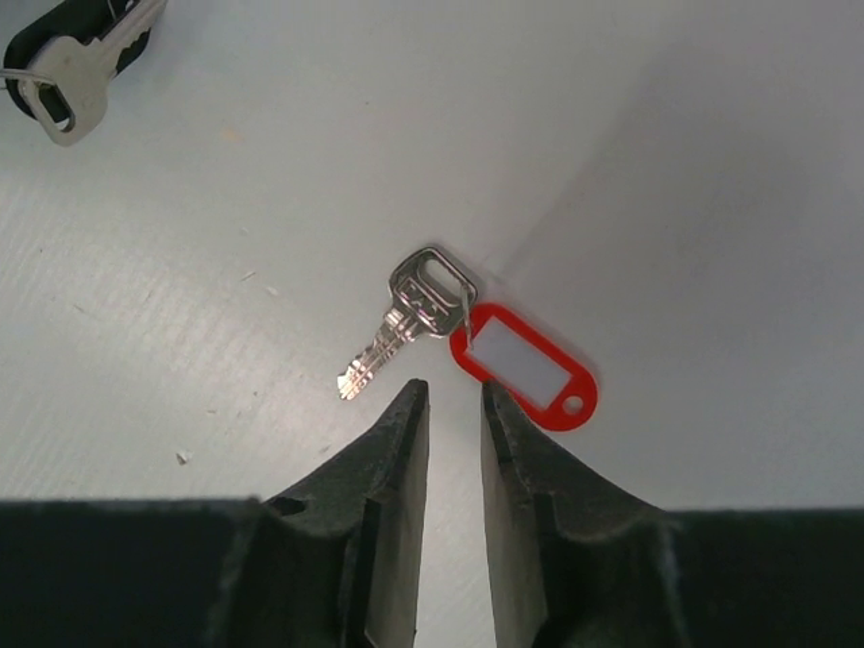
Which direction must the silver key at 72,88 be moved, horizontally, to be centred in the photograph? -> right
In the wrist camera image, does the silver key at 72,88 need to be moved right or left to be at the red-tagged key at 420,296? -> right
